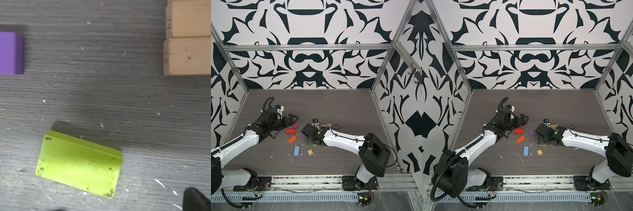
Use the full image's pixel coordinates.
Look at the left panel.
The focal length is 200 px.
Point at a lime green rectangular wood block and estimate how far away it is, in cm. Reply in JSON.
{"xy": [79, 164], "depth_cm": 14.6}
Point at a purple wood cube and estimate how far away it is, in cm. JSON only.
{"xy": [0, 53], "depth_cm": 14.9}
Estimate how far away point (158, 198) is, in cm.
15.6
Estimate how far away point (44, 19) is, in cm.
16.1
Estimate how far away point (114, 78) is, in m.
0.16
